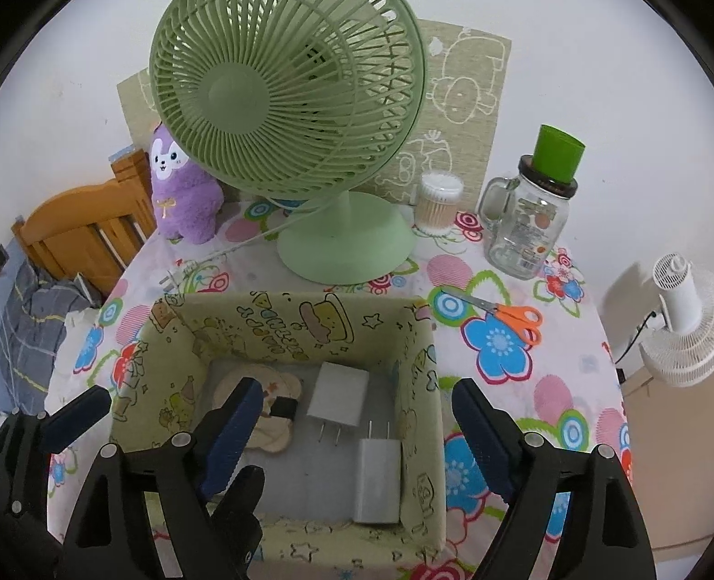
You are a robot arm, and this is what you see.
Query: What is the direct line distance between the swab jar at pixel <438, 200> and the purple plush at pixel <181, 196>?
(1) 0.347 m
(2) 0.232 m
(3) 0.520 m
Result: 1
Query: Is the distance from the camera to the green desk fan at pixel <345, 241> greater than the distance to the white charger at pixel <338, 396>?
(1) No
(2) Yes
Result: 2
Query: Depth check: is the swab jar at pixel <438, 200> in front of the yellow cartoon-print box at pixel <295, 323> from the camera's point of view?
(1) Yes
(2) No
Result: 2
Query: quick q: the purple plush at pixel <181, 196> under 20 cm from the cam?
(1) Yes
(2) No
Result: 2
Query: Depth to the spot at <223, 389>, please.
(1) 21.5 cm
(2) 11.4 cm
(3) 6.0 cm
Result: 1
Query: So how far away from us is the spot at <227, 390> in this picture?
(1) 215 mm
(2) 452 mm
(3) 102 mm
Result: 1
